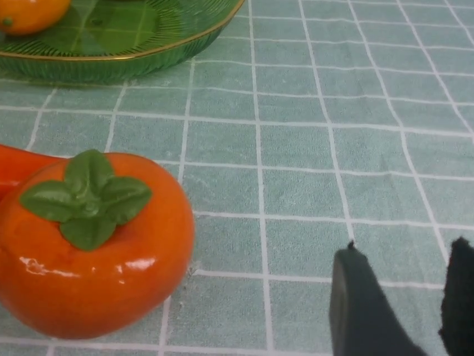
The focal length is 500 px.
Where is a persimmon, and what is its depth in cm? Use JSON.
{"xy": [89, 236], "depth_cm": 19.6}
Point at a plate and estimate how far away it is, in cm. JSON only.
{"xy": [118, 38], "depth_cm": 41.5}
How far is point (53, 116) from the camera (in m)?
0.339
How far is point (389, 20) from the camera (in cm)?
46.0
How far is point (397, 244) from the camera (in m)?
0.274
